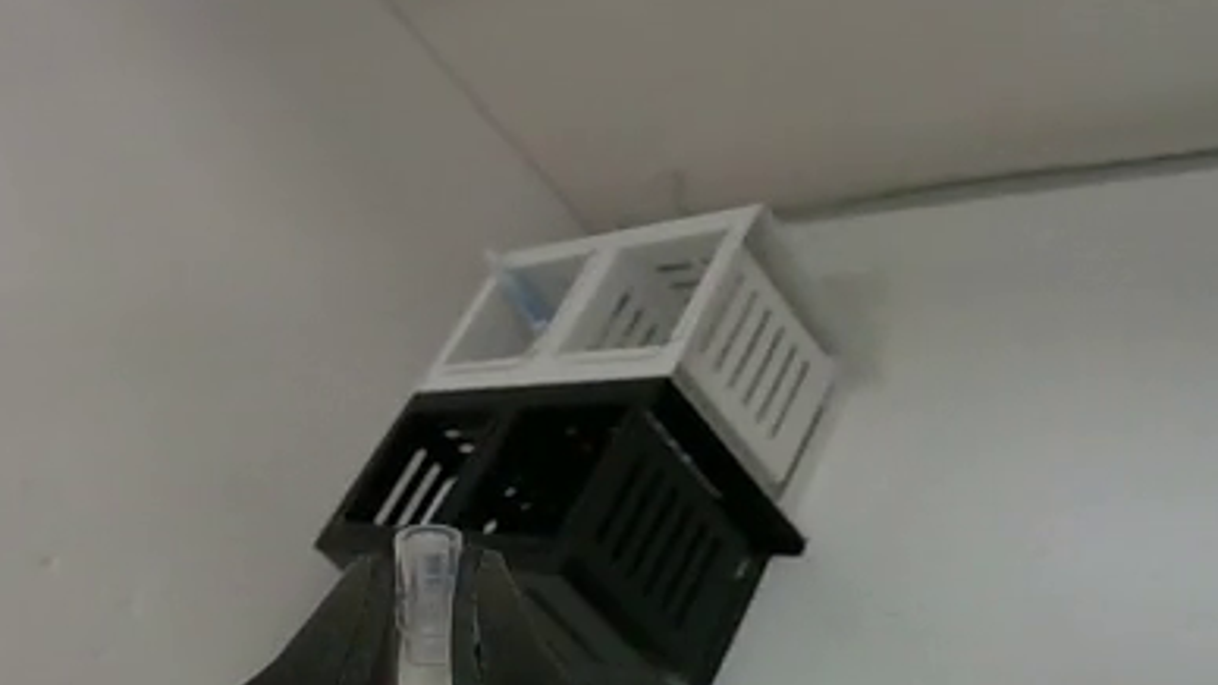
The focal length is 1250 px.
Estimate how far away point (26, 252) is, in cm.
75.8
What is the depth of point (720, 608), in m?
0.586
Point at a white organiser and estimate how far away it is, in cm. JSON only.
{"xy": [739, 366], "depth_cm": 58.8}
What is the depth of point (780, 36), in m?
0.729
